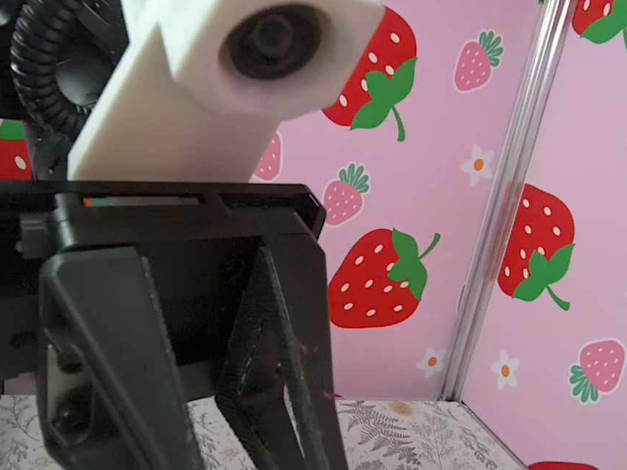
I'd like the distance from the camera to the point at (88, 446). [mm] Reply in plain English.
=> From where the picture was taken, the point at (88, 446) is about 130mm away.
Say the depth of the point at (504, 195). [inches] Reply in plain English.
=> The z-distance from the camera to the point at (504, 195) is 32.2in.
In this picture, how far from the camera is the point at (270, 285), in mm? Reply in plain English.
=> The point at (270, 285) has a depth from the camera of 134mm.
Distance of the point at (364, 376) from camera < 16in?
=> no
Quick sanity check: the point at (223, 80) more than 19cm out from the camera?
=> no
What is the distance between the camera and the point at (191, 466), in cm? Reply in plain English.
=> Relative to the camera, the point at (191, 466) sits at a depth of 9.7cm.
